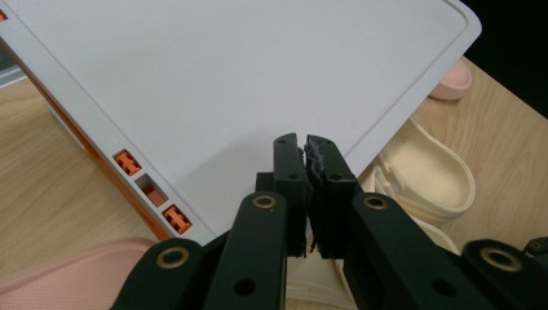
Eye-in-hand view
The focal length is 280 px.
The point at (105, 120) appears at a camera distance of 0.102m.
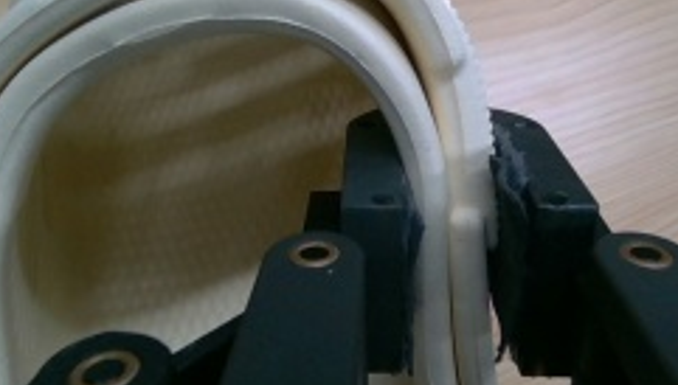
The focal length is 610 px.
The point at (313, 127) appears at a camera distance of 0.171m.
